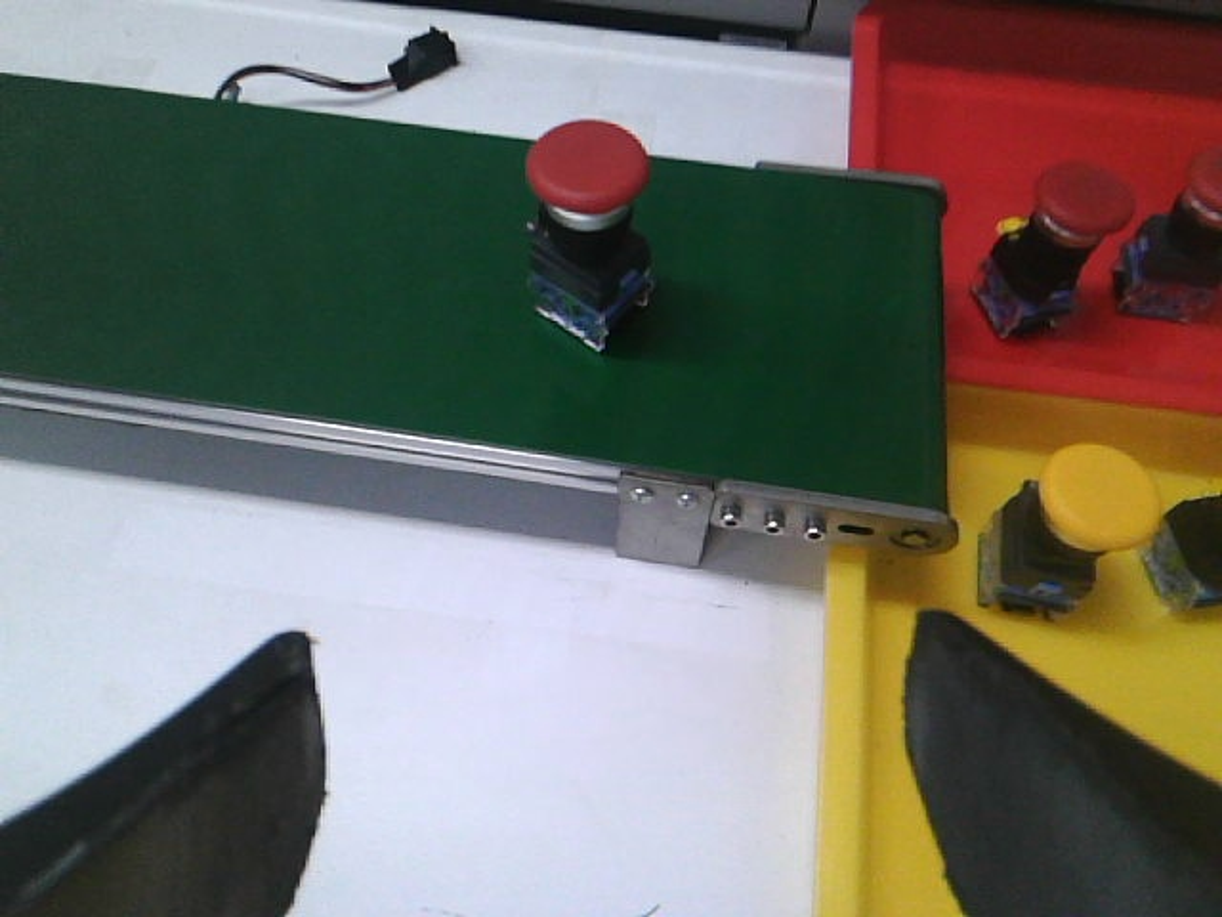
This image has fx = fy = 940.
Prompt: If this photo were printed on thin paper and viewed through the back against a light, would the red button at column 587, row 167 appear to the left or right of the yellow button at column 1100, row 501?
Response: right

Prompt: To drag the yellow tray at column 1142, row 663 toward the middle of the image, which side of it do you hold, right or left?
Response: left

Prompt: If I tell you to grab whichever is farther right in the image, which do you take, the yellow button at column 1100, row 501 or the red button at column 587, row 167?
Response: the yellow button

